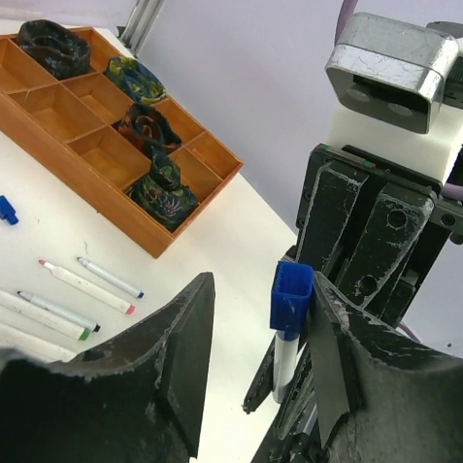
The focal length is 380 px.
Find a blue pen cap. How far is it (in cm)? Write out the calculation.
Location: (292, 288)
Endpoints: (283, 331), (298, 263)
Size in the image = √((298 - 283)² + (331 - 263)²) = 70 px
Physical size ≈ 2.3 cm
Depth = focal length · physical size / size in the image = 380 · 2.3 / 70 = 12.5 cm
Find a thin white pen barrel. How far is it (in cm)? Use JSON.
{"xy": [42, 316], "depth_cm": 36.3}
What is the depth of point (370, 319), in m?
0.095
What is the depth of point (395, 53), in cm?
13.2
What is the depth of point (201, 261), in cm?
54.5
